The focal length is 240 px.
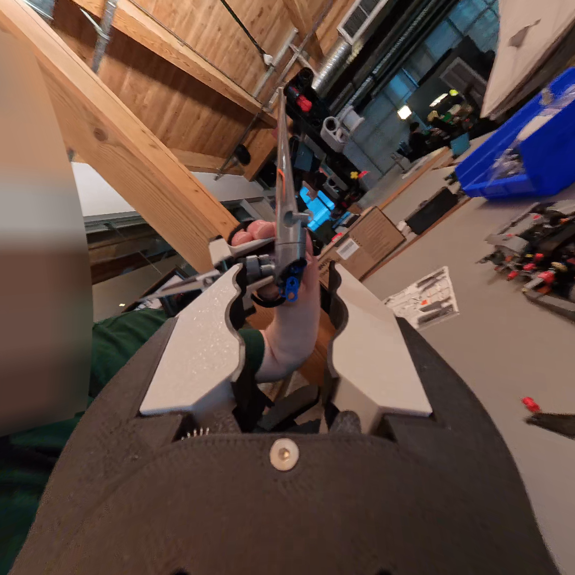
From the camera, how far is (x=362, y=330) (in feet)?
0.28

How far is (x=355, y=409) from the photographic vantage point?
0.222 feet

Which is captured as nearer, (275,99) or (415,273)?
(415,273)

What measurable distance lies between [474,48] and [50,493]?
7136mm

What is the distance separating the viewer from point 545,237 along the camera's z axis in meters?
0.27

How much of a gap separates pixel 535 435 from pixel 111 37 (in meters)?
3.44

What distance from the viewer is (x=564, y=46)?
0.21 m

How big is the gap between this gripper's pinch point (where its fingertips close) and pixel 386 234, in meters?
0.68

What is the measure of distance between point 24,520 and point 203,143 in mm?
4945

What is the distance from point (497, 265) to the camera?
1.131ft

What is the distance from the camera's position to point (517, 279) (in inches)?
11.94

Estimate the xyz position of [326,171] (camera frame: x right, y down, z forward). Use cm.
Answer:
(2.3, -6.8, 14.2)

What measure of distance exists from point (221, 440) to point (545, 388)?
0.27 meters

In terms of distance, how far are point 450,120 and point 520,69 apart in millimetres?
5118

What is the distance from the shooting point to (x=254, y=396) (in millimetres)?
595

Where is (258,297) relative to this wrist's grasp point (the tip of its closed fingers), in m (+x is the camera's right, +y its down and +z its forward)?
(-0.030, 0.025, 0.095)

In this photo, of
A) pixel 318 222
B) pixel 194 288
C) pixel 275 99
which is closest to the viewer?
pixel 194 288

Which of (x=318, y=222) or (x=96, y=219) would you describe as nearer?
(x=96, y=219)

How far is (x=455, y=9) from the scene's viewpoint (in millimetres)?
4479

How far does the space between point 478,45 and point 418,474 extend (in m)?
7.33

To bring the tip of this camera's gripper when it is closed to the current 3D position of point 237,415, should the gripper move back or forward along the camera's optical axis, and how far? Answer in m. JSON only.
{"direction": "forward", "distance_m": 0.330}

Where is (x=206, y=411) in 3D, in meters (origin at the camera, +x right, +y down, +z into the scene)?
(-0.022, 0.033, 0.064)

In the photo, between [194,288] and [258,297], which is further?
[194,288]

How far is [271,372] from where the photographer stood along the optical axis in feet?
1.53

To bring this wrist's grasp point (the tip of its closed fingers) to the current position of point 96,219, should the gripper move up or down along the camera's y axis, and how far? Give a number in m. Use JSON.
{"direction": "up", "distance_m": 0.589}

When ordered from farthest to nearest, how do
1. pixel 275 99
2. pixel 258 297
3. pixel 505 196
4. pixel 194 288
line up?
pixel 275 99, pixel 505 196, pixel 194 288, pixel 258 297

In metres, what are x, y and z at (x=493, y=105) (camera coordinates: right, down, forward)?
(0.267, -0.235, 0.312)
